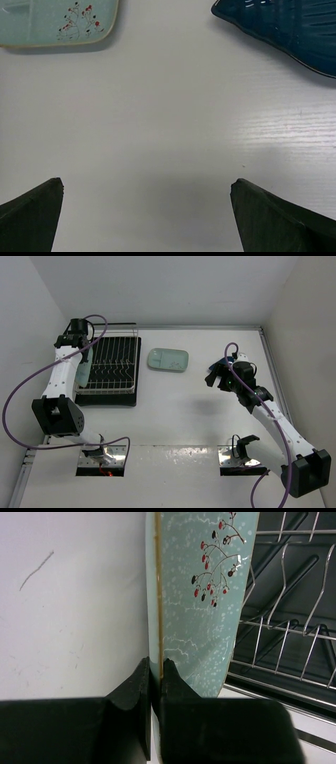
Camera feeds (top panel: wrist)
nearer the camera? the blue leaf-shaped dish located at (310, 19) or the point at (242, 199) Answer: point at (242, 199)
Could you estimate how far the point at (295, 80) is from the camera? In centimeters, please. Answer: 28.6
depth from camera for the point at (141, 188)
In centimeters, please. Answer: 32.9
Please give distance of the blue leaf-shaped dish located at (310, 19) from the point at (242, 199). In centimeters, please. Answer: 20.9
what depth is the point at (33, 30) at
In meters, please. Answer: 0.387
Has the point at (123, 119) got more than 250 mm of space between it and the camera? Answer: yes
